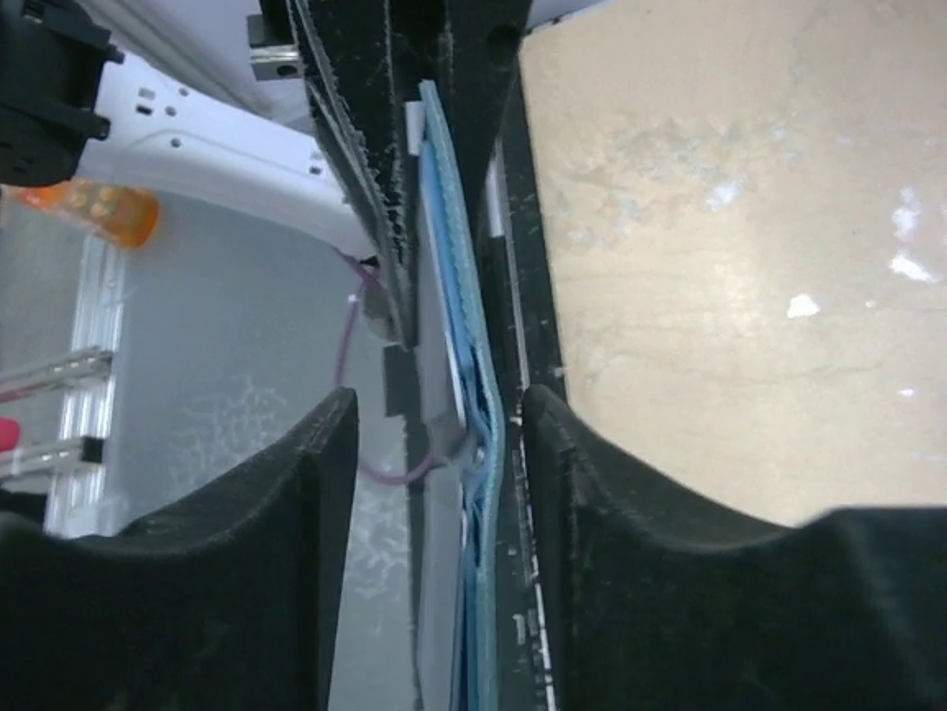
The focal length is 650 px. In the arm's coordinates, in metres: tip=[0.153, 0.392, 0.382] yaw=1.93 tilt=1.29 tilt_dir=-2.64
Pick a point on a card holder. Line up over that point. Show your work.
Card holder: pixel (458, 319)
Where the gripper would land: (670, 511)
Offset right in the image: about 0.014 m (as if seen from straight overhead; perspective puts the point's pixel left of the landing spot)
Offset up in the image: about 0.010 m
Image right, in the arm's axes = (cos(yaw), sin(yaw)) = (cos(1.93), sin(1.93)) = (-0.352, 0.936)
Image up, in the arm's axes = (-sin(yaw), cos(yaw)) = (-0.936, -0.352)
Move = offset right * image right + offset up * image up = 0.014 * (-0.352, 0.936) + 0.010 * (-0.936, -0.352) = (-0.014, 0.010) m
Goal = tip + move = (0.153, 0.392) + (-0.014, 0.010) = (0.139, 0.402) m
Distance to move = sqrt((-0.014)^2 + 0.010^2) = 0.017 m
Lined up before the move (within 0.02 m)? 0.017 < 0.02, so yes
